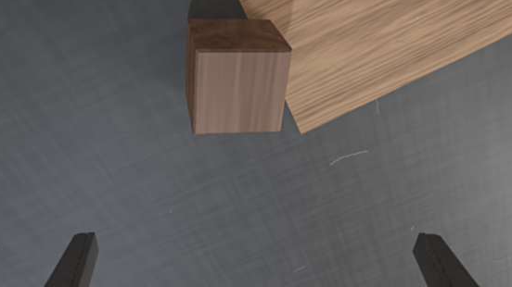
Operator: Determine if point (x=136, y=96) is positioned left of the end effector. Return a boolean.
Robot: True
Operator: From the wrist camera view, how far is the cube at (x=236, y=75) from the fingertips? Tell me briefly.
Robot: roughly 7.7 cm
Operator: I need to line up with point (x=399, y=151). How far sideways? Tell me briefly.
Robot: Probably 9.8 cm to the right.
